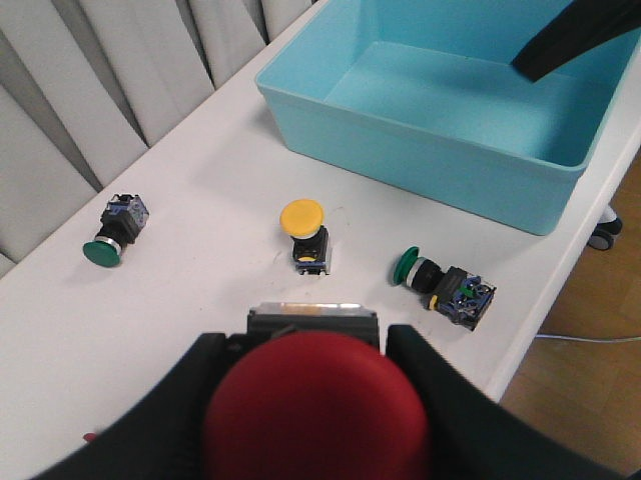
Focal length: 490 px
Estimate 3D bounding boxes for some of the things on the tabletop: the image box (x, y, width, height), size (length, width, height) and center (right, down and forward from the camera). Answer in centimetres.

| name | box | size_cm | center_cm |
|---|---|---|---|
| green push button | [393, 246, 26, 39] | [3.4, 0.9, 3.6] | [7.5, 2.7, 42.5] |
| green push button | [83, 241, 37, 26] | [2.9, 0.8, 4.1] | [-21.5, 1.7, 49.3] |

